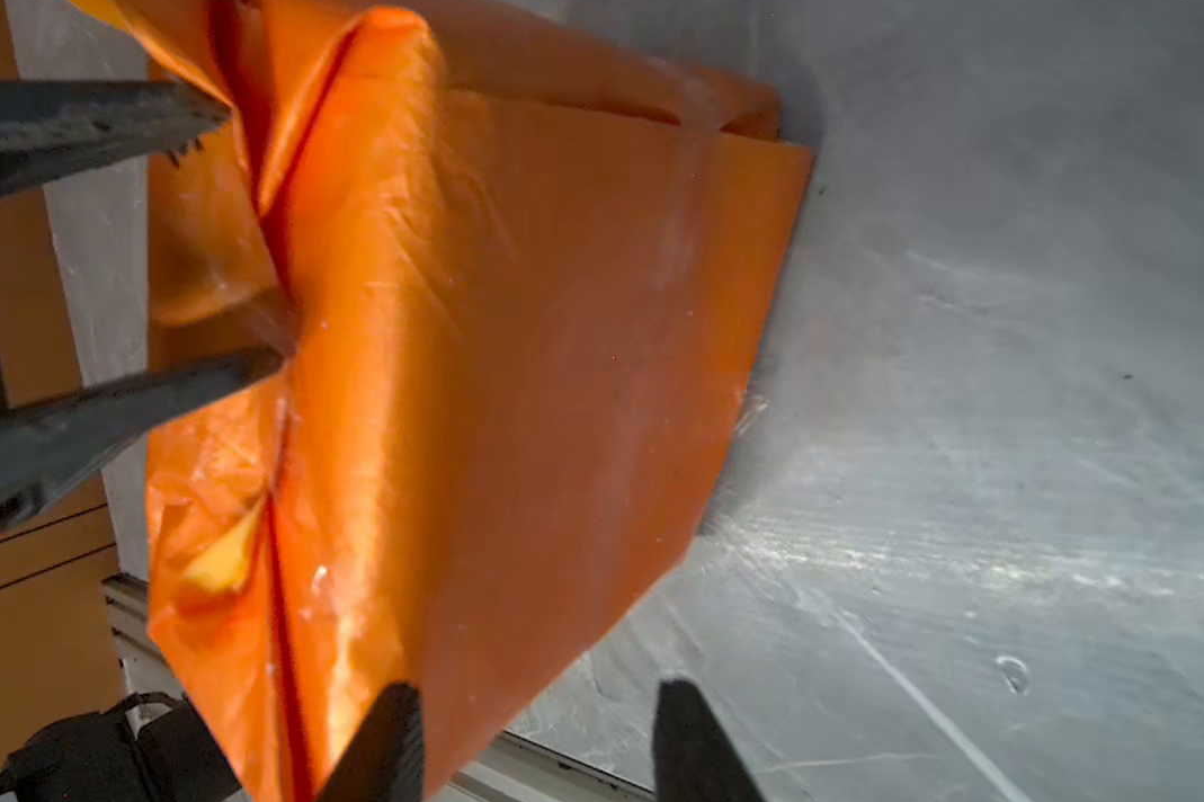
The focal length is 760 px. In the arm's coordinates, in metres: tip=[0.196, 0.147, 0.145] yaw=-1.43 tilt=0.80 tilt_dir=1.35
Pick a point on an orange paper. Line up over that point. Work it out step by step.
Orange paper: at (485, 207)
Where the gripper would land: (915, 423)
Error right in the picture: about -0.032 m
Error up in the picture: about 0.057 m
Picture right, in the arm's axes = (cos(yaw), sin(yaw)) = (cos(-1.43), sin(-1.43)) = (0.140, -0.990)
Picture up, in the arm's axes = (-sin(yaw), cos(yaw)) = (0.990, 0.140)
Move = error right * picture right + error up * picture up = -0.032 * (0.140, -0.990) + 0.057 * (0.990, 0.140) = (0.052, 0.040) m
New position = tip + move = (0.196, 0.147) + (0.052, 0.040) = (0.248, 0.187) m
Distance to move = sqrt(0.052^2 + 0.040^2) = 0.066 m
Lined up already (within 0.02 m)? 0.066 >= 0.02, so no
